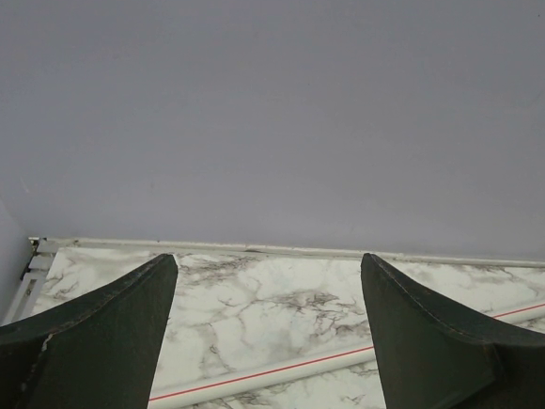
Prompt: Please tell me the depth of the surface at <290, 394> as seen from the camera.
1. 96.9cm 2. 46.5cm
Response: 2

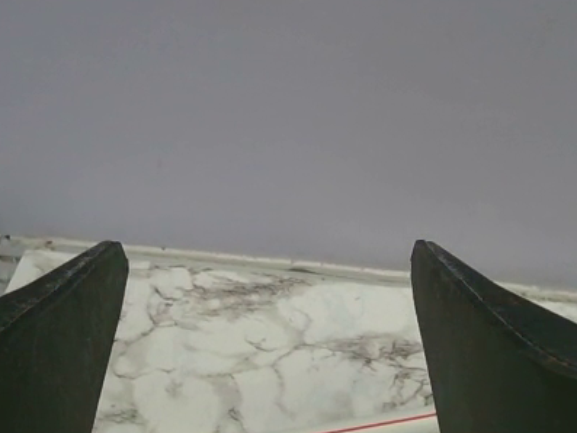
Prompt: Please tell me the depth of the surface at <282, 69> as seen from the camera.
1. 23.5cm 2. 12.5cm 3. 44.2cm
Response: 3

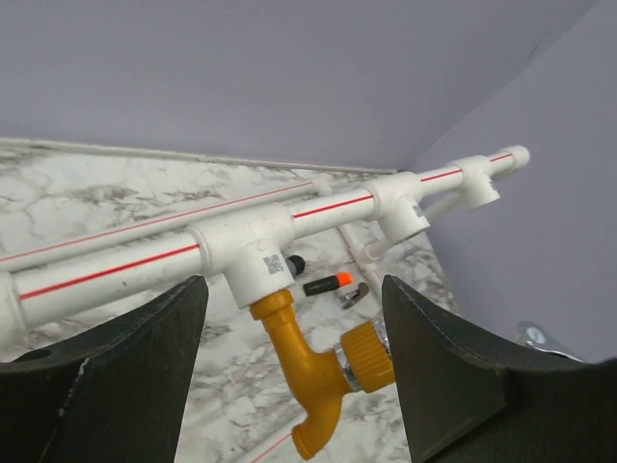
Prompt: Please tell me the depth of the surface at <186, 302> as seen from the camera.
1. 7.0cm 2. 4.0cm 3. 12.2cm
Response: 3

